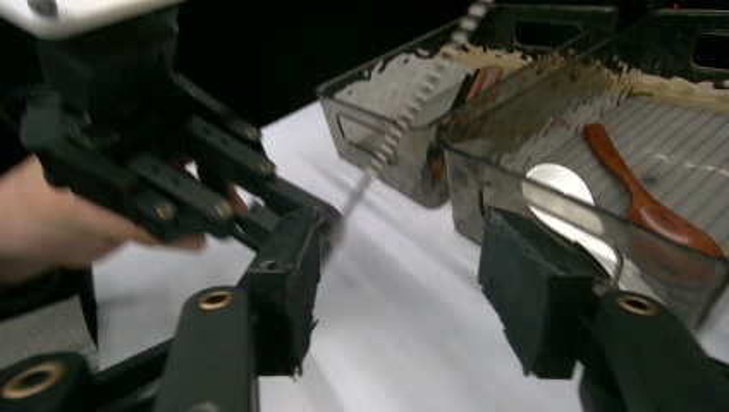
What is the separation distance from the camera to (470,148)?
26.1 cm

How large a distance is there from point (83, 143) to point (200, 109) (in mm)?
55

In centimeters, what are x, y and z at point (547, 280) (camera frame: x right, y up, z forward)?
(3.4, -1.4, 6.9)

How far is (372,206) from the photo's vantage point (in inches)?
13.05

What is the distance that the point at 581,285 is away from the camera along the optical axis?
0.221 feet

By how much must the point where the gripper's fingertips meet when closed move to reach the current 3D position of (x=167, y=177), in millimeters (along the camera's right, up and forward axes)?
(-93, 19, 47)

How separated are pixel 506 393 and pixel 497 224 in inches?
5.46

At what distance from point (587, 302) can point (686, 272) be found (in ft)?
0.381

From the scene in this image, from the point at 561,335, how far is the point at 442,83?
42.8 cm

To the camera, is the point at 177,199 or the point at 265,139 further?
the point at 265,139

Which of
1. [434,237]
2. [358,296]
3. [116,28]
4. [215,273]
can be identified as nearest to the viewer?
[116,28]

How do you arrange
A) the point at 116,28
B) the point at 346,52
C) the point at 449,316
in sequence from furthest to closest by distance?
the point at 346,52, the point at 449,316, the point at 116,28

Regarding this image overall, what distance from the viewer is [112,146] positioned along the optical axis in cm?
15.6

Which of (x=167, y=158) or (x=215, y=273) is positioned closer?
(x=167, y=158)

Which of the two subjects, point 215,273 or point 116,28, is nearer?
point 116,28

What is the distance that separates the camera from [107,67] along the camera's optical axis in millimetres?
141

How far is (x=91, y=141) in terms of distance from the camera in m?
0.152

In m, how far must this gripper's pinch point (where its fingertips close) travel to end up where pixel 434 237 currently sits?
0.177

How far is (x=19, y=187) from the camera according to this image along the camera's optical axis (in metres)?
0.174

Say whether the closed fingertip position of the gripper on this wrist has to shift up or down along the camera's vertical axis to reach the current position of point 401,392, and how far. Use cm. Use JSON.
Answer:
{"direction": "down", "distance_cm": 9.5}

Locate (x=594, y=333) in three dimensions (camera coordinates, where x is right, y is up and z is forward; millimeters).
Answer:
(39, -22, 63)

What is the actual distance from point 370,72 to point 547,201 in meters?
0.265

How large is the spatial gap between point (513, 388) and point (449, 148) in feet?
0.452

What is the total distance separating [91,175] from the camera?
149 millimetres

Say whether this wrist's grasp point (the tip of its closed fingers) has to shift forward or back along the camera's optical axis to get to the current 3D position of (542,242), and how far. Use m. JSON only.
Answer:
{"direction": "back", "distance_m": 0.033}

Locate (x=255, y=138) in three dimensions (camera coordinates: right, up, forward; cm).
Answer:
(-5.6, 3.5, 19.1)

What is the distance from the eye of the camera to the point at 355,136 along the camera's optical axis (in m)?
0.349
